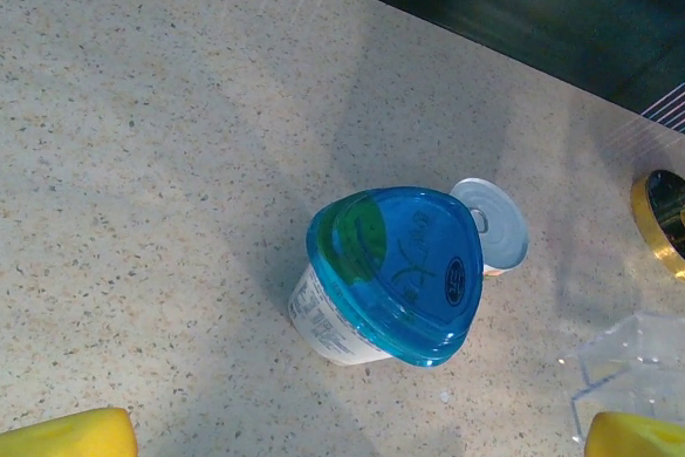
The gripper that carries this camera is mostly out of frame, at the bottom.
Is the blue-lidded tub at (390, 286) within 0.79 in of the gripper's line of approach? Write 1 for yes and 0 for no.
0
The small can - right of the hand or not? Write 1 for yes and 0 for no.
1
Quick check: fingertips to the blue-lidded tub, along the approach axis, how far?
4.7 in.
